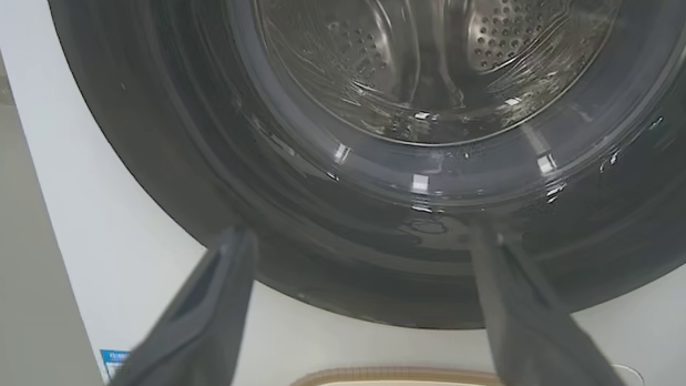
Prompt: Where along the depth axis is the washing machine door seen at x=474, y=9, counting from the camera?
(A) 363 millimeters (B) 620 millimeters
Response: A

Prompt: When you look at this picture and think about how far things are from the camera, which would you say is nearer, the spot at x=334, y=202 or the spot at x=72, y=16?
(A) the spot at x=72, y=16 (B) the spot at x=334, y=202
Response: A

Prompt: What's the z-distance of the spot at x=354, y=33 from the camera?
(A) 373 millimeters (B) 40 millimeters (C) 177 millimeters (D) 84 millimeters
Response: A

Prompt: Can you tell how far the spot at x=343, y=154 is from the camera?
(A) 842 millimeters (B) 1740 millimeters (C) 408 millimeters (D) 197 millimeters
Response: C

Prompt: Which has more distance from the camera: the spot at x=307, y=51 or the spot at x=460, y=362?
(A) the spot at x=307, y=51 (B) the spot at x=460, y=362
Response: B

Prompt: How far would I have to move to get from the spot at x=307, y=51 to the washing machine door seen at x=474, y=9 in a straight line?
(A) 63 millimeters (B) 226 millimeters (C) 119 millimeters
Response: C

